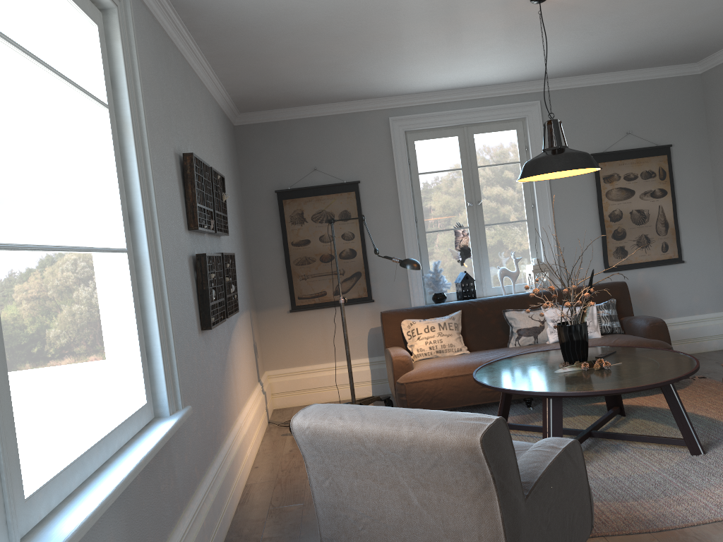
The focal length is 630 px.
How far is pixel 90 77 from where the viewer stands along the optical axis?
2499 millimetres

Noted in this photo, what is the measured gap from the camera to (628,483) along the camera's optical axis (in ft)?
10.4

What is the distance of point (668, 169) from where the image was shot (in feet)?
19.5

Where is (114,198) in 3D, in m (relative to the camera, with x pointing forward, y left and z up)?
(2.51, 0.99, 0.27)

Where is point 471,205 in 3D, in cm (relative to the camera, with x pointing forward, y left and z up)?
(590, -104, 58)

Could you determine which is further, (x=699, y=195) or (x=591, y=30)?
(x=699, y=195)

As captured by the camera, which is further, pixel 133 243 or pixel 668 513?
pixel 668 513

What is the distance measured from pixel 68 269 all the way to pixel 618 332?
18.0 meters

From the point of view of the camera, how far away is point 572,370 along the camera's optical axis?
3736 millimetres

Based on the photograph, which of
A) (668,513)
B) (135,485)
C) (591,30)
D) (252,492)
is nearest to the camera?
(135,485)

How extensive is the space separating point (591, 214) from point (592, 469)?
10.3 ft

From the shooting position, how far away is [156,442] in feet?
7.13

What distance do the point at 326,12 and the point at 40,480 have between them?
2.82 meters

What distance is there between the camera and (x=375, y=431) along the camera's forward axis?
6.67ft

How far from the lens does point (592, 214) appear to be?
19.6 feet

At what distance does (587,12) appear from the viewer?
414cm

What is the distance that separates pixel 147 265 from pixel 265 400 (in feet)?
9.95

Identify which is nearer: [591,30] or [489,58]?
[591,30]

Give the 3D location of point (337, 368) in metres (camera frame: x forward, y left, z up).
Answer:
(5.84, 0.22, -0.94)

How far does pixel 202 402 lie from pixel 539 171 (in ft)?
7.46

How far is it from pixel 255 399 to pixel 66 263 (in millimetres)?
16589

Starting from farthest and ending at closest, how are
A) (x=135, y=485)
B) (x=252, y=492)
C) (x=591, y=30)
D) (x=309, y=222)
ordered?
(x=309, y=222)
(x=591, y=30)
(x=252, y=492)
(x=135, y=485)

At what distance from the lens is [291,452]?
4.42m
